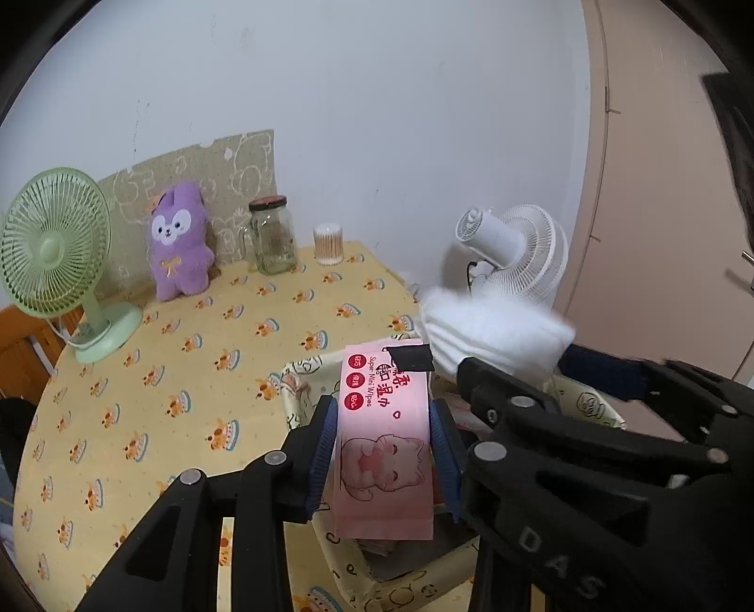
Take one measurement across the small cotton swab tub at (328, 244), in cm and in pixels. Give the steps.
True size: about 5.7 cm
Edges: (314, 245), (343, 243)
Apparent size = sqrt((343 - 314)^2 + (245 - 243)^2) = 29 px
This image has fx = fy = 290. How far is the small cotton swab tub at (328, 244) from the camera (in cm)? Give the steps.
Distance from the camera = focal length * true size / apparent size = 290 * 5.7 / 29 = 57.0 cm
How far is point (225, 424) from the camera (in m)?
0.257
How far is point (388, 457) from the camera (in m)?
0.107
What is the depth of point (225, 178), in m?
0.474
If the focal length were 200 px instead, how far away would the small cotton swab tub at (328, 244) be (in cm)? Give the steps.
Distance from the camera = focal length * true size / apparent size = 200 * 5.7 / 29 = 39.3 cm
